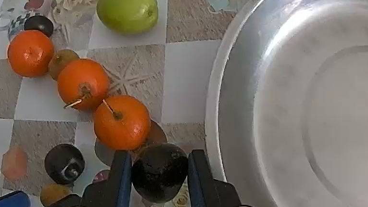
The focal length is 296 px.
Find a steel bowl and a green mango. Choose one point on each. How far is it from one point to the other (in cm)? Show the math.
Steel bowl: pixel (222, 60), depth ~ 17.0 cm
Green mango: pixel (127, 8), depth ~ 20.4 cm
Difference across the image ~ 7.1 cm
Depth difference = 20.4 - 17.0 = 3.4 cm
Distance = sqrt(difference across the image**2 + depth difference**2) = sqrt(7.1**2 + 3.4**2) = 7.9 cm
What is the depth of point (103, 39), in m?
0.24
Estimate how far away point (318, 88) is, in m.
0.18
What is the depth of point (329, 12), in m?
0.19
